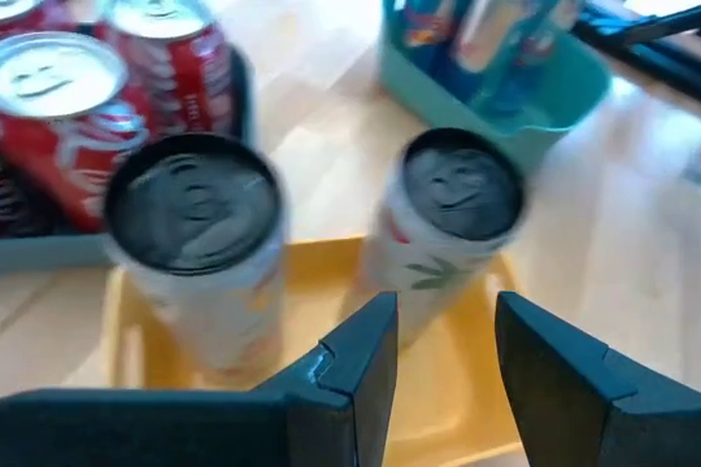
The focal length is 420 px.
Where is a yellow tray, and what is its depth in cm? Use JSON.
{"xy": [452, 428], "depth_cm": 27.0}
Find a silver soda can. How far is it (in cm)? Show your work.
Pixel: (196, 214)
Edge pixels: (150, 299), (282, 198)
Size in pixels = sqrt((282 - 150)^2 + (299 - 198)^2) = 166 px
Physical size ≈ 5.4 cm
Distance = focal length * physical size / size in pixels = 420 * 5.4 / 166 = 13.7 cm
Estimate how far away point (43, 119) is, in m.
0.17
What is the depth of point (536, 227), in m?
0.37
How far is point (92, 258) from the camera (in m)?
0.25
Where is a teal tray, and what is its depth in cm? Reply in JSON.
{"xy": [525, 134], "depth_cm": 33.6}
